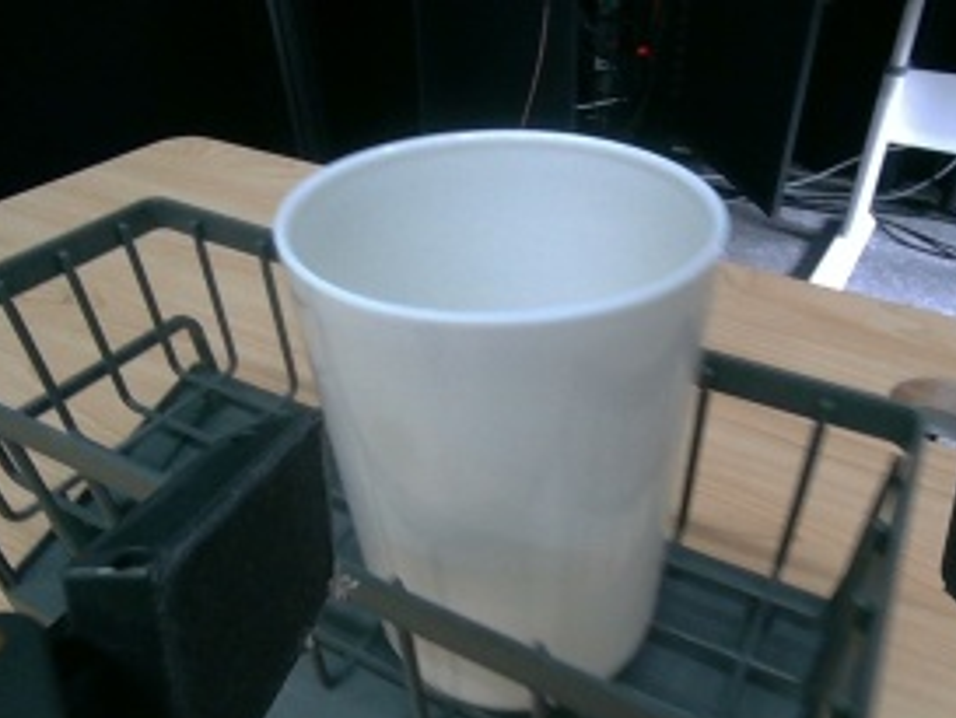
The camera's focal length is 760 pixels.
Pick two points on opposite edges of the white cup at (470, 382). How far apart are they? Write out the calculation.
Real size ≈ 6.4 cm
Edges: (310, 352), (685, 423)
Apparent size = sqrt((685 - 310)^2 + (423 - 352)^2) = 382 px
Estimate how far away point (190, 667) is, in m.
0.063
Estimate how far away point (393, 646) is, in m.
0.201
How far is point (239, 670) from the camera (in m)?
0.071
